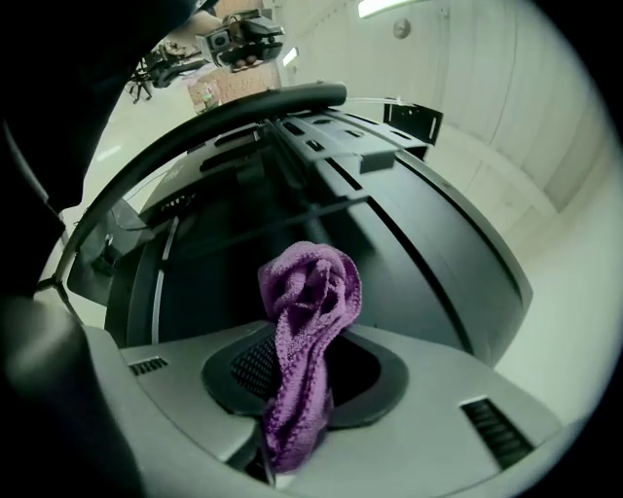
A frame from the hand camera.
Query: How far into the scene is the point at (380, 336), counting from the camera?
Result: 7.0 cm.
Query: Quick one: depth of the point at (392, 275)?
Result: 13.2 cm.
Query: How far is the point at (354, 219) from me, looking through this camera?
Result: 17.3 cm.
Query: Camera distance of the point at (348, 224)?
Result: 17.0 cm.
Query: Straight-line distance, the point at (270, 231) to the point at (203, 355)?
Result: 14.4 cm.
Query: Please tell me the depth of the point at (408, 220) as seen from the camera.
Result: 16.6 cm.
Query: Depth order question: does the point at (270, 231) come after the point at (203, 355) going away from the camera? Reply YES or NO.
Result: YES.
